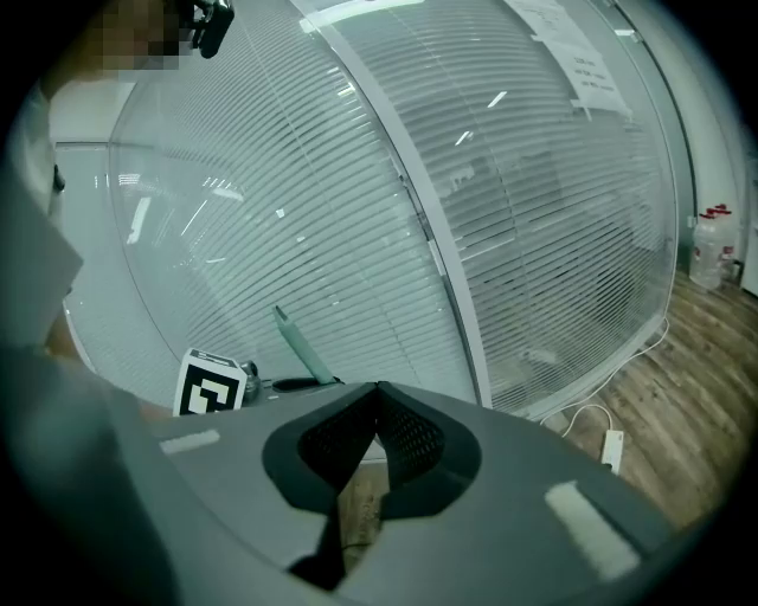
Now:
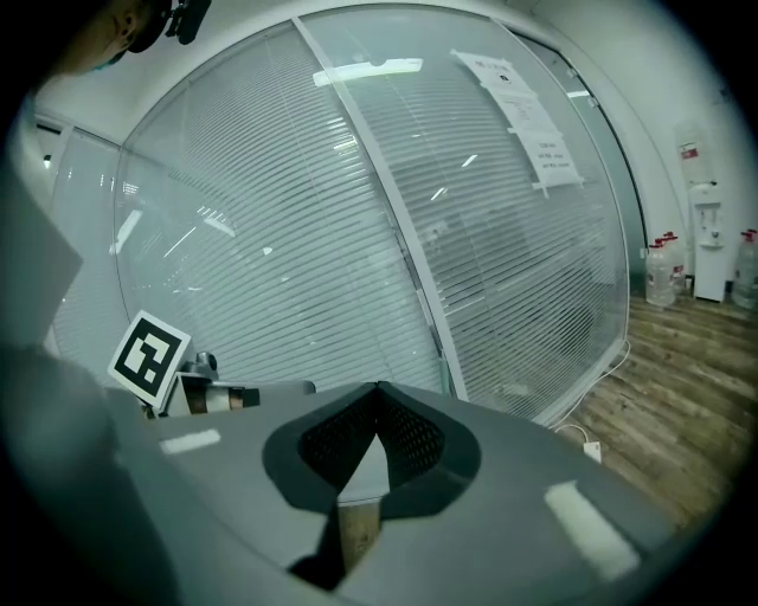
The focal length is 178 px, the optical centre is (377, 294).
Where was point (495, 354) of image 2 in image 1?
[525, 314]
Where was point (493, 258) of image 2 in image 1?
[526, 186]
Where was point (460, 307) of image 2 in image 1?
[481, 250]
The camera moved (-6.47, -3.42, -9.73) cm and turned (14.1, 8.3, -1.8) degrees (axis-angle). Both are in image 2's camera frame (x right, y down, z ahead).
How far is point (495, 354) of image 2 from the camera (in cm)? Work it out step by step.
Match in image 1: (525, 314)
Lens distortion: too large to triangulate
Depth by eye: about 51.0 cm
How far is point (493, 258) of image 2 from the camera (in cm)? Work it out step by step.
Match in image 1: (526, 186)
Lens distortion: too large to triangulate
Depth by eye: about 46.6 cm
